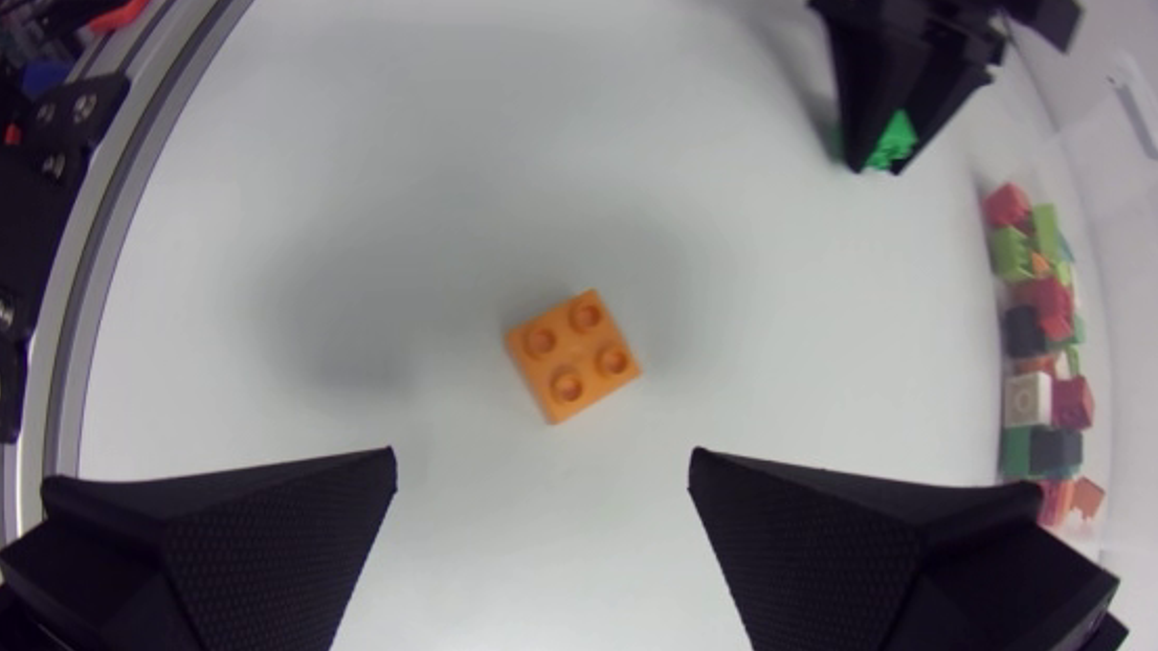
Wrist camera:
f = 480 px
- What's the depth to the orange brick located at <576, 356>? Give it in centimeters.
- 14.5cm.
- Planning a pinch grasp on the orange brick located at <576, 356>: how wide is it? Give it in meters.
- 0.033m.
